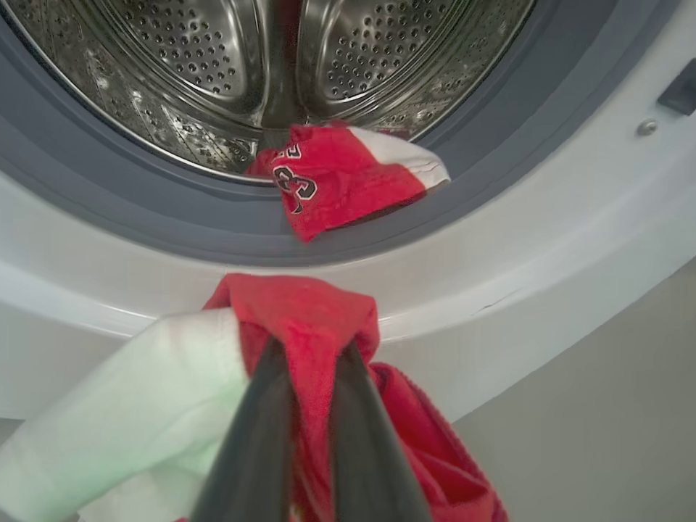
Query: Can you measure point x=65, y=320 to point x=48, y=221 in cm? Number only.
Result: 7.7
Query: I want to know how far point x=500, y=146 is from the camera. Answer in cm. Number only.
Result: 19.0
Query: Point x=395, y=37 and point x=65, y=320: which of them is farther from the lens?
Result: point x=395, y=37
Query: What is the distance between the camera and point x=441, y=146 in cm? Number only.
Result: 22.2
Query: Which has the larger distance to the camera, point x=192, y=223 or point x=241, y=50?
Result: point x=241, y=50
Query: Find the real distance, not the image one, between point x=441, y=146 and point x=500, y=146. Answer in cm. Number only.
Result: 3.9
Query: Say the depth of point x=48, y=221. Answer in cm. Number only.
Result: 18.1
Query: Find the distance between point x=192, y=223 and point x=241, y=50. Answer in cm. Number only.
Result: 31.5
